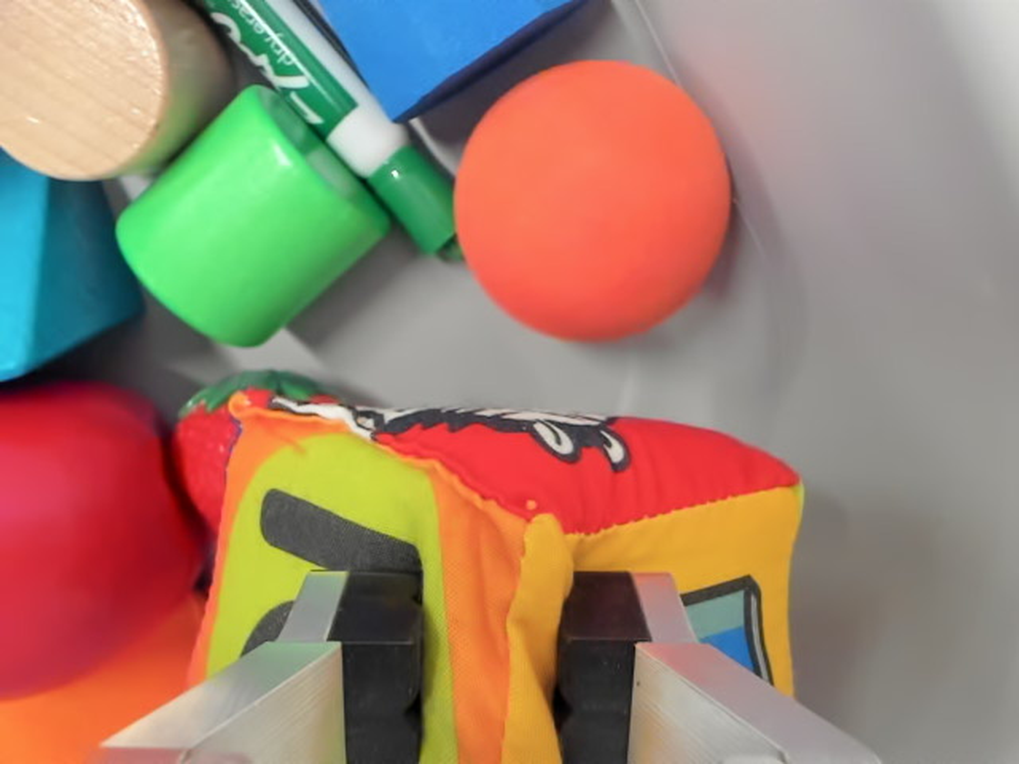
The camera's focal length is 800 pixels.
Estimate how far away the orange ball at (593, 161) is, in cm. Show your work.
Actual span ≈ 5.6 cm
Edge pixels: (593, 62), (593, 339)
Apparent span = 339 - 62 = 277 px
Depth = focal length * actual span / apparent span = 800 * 5.6 / 277 = 16.2 cm
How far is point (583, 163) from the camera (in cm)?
15.5
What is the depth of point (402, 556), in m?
0.112
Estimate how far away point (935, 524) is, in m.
0.152
